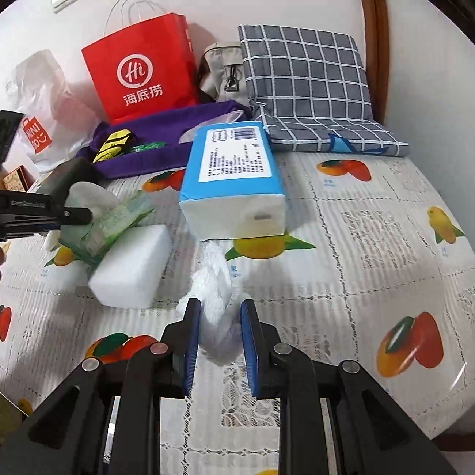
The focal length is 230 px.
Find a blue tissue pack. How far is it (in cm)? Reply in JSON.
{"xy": [231, 183], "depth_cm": 18.5}
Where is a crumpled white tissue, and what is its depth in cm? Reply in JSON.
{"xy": [216, 292], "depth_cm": 11.6}
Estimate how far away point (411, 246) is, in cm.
17.7
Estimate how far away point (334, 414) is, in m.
0.049
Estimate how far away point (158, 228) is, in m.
0.202
